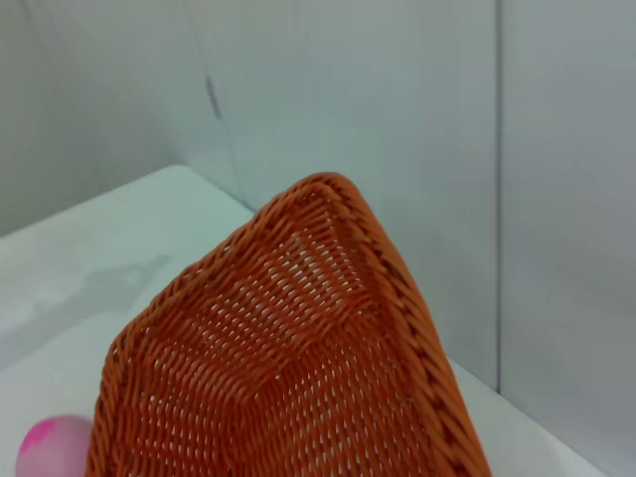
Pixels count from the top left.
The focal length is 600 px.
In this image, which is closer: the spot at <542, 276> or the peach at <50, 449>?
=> the spot at <542, 276>
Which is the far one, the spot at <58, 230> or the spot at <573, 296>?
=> the spot at <58, 230>
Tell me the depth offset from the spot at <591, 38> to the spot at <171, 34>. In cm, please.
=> 37.4 cm
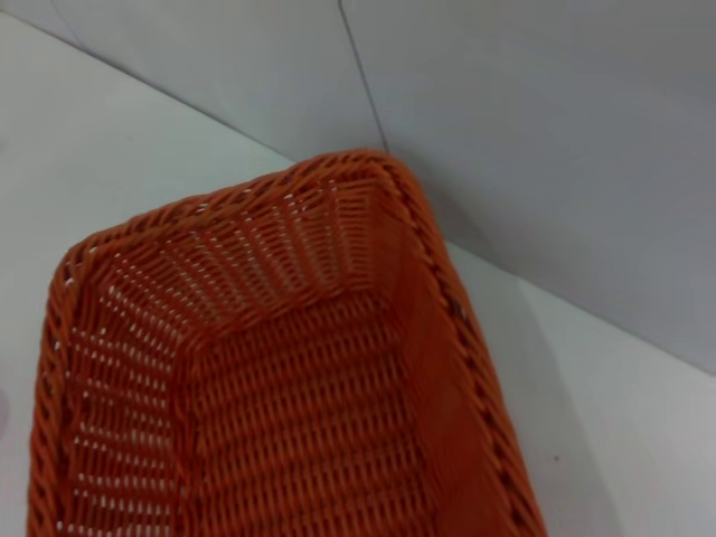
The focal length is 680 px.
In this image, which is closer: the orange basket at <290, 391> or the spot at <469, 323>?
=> the spot at <469, 323>
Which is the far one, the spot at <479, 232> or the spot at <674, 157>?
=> the spot at <479, 232>
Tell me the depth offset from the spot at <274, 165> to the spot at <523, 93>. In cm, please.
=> -23.6 cm
